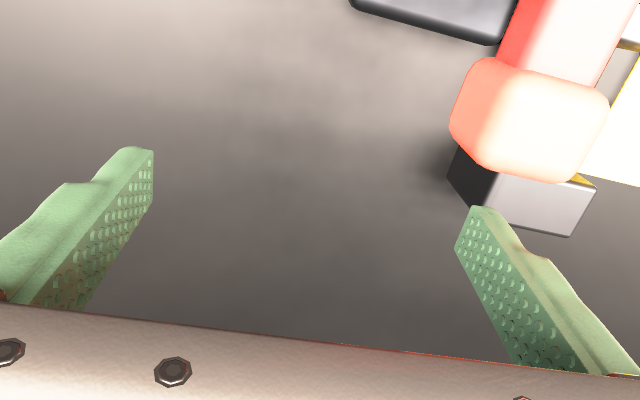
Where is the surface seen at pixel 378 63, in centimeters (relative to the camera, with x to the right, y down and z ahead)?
(4.1, -9.5, 29.9)

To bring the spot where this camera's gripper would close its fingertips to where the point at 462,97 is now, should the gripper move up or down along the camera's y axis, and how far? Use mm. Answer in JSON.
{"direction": "up", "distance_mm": 37}

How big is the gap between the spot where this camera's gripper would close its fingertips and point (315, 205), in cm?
19.4

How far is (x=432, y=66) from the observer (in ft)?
0.99

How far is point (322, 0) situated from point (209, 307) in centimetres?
27.1

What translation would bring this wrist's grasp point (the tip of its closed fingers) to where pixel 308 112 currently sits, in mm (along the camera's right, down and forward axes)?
(-6, -64, 159)

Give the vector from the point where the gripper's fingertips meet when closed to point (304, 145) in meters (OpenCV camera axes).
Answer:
(-0.010, -0.042, 0.170)

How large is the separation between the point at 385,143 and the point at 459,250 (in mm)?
179

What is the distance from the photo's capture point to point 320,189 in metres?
0.34

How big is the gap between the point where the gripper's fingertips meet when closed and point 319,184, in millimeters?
186

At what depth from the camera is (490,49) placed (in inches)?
11.72

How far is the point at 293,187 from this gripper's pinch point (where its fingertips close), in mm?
187

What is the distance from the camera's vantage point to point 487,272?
0.446ft

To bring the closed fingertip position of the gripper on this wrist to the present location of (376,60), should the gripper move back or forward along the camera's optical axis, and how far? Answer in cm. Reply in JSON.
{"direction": "forward", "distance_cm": 14.5}

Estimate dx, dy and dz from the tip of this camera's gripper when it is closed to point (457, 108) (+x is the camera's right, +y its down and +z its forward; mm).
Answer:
(50, -33, -1)

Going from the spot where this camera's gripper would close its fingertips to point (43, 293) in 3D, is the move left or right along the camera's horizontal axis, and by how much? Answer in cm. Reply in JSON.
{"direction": "left", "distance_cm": 5.1}

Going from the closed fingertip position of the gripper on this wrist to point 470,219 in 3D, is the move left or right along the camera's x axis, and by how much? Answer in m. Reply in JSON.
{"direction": "right", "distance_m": 0.055}

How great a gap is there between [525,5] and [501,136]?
1.64 inches

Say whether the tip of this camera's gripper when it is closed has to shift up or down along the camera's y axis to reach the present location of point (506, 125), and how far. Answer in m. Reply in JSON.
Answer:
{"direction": "up", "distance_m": 0.023}

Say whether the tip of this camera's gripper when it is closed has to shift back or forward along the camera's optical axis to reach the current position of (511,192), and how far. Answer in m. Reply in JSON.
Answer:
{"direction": "forward", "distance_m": 0.117}
